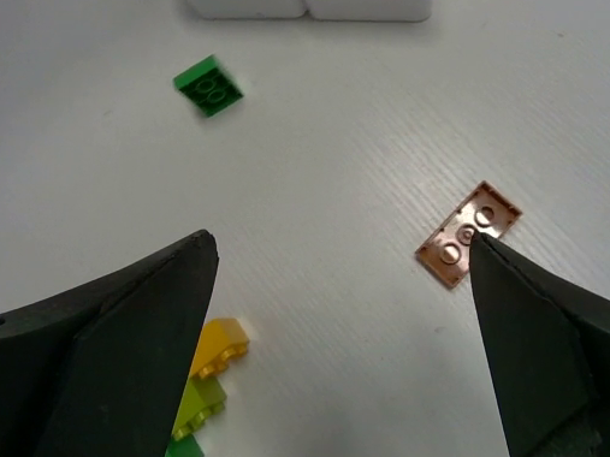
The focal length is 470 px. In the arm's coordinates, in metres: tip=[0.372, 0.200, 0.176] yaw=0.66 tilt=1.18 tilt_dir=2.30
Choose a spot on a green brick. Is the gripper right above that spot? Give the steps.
Green brick: at (184, 455)
Where the gripper would land: (388, 289)
Offset right in the image ≈ -0.120 m
Offset up in the image ≈ -0.099 m
Image right, in the arm's axes = (cos(yaw), sin(yaw)) = (cos(0.66), sin(0.66)) = (0.790, 0.613)
Image up, in the arm's axes = (-sin(yaw), cos(yaw)) = (-0.613, 0.790)
Move = offset right × image right + offset up × image up = -0.120 × (0.790, 0.613) + (-0.099) × (-0.613, 0.790) = (-0.034, -0.152) m
Goal = tip + move = (0.372, 0.200) + (-0.034, -0.152) = (0.338, 0.048) m
Length of the move = √((-0.034)² + (-0.152)²) = 0.156 m
Lined up (within 0.02 m)? 0.156 ≥ 0.02, so no
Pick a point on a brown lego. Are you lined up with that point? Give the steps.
Brown lego: at (486, 213)
Where the gripper would land: (388, 289)
Offset right in the image ≈ 0.062 m
Offset up in the image ≈ 0.046 m
Image right, in the arm's axes = (cos(yaw), sin(yaw)) = (cos(0.66), sin(0.66)) = (0.790, 0.613)
Image up, in the arm's axes = (-sin(yaw), cos(yaw)) = (-0.613, 0.790)
Move = offset right × image right + offset up × image up = 0.062 × (0.790, 0.613) + 0.046 × (-0.613, 0.790) = (0.021, 0.074) m
Goal = tip + move = (0.372, 0.200) + (0.021, 0.074) = (0.393, 0.274) m
Length of the move = √(0.021² + 0.074²) = 0.077 m
Lined up (within 0.02 m)? 0.077 ≥ 0.02, so no
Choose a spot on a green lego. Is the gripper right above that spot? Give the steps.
Green lego: at (206, 82)
Where the gripper would land: (388, 289)
Offset right in the image ≈ -0.123 m
Offset up in the image ≈ 0.137 m
Image right, in the arm's axes = (cos(yaw), sin(yaw)) = (cos(0.66), sin(0.66)) = (0.790, 0.613)
Image up, in the arm's axes = (-sin(yaw), cos(yaw)) = (-0.613, 0.790)
Move = offset right × image right + offset up × image up = -0.123 × (0.790, 0.613) + 0.137 × (-0.613, 0.790) = (-0.181, 0.033) m
Goal = tip + move = (0.372, 0.200) + (-0.181, 0.033) = (0.191, 0.233) m
Length of the move = √((-0.181)² + 0.033²) = 0.184 m
Lined up (within 0.02 m)? 0.184 ≥ 0.02, so no
